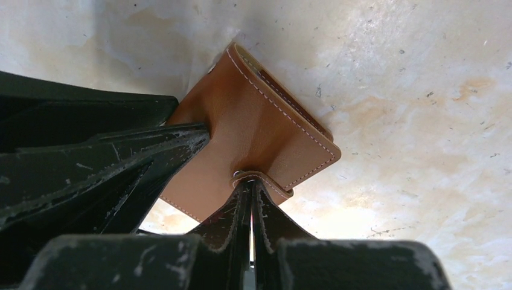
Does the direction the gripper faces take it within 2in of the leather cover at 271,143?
yes
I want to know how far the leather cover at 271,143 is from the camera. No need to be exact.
5in, roughly.
